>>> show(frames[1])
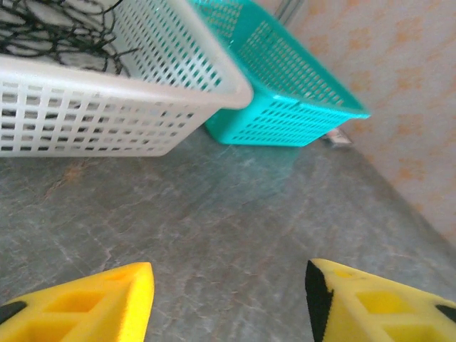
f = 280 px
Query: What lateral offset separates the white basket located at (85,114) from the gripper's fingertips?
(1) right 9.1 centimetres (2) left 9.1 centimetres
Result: (2) left 9.1 centimetres
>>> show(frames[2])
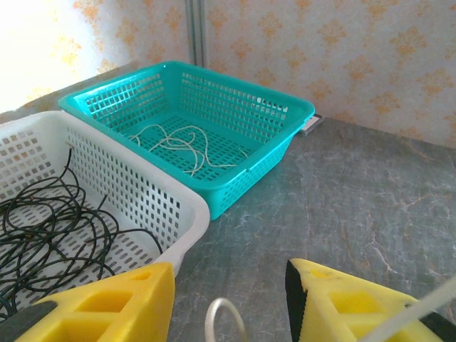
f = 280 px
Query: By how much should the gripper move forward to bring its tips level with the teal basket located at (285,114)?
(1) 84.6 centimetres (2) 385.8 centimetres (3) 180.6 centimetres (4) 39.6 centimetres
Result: (4) 39.6 centimetres
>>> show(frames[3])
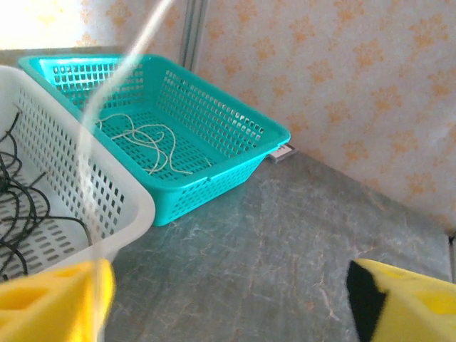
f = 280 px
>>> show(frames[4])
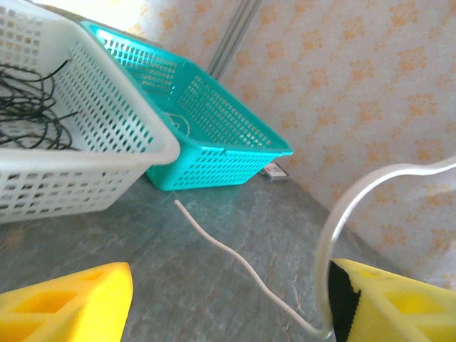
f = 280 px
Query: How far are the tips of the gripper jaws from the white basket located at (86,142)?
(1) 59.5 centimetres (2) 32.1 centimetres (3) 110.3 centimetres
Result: (2) 32.1 centimetres
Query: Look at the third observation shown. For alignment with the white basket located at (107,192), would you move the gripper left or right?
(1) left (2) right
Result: (1) left
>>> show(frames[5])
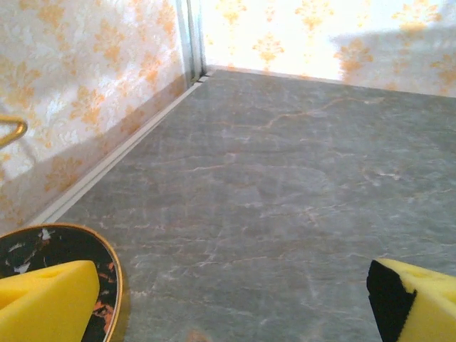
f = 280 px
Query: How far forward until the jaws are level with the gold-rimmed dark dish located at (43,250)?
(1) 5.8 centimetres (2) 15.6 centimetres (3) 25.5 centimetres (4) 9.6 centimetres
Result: (4) 9.6 centimetres
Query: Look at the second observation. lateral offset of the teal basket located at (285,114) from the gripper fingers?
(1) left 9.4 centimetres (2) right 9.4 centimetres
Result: (2) right 9.4 centimetres
